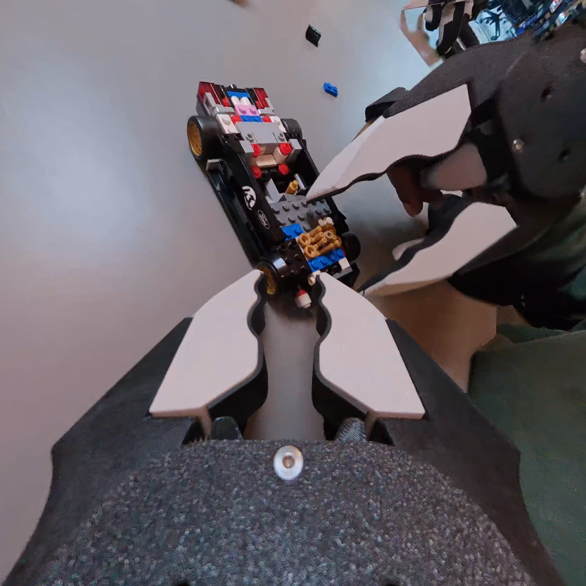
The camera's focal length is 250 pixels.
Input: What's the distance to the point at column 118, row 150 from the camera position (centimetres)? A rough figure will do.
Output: 14 centimetres
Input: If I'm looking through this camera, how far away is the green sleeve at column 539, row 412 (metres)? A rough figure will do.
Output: 0.19 metres
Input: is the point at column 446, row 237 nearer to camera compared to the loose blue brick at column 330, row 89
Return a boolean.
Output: true
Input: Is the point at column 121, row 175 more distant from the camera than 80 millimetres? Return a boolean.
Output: true
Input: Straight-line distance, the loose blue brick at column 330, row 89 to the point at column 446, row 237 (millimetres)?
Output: 218 millimetres
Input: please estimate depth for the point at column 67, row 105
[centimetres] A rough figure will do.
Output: 13 centimetres
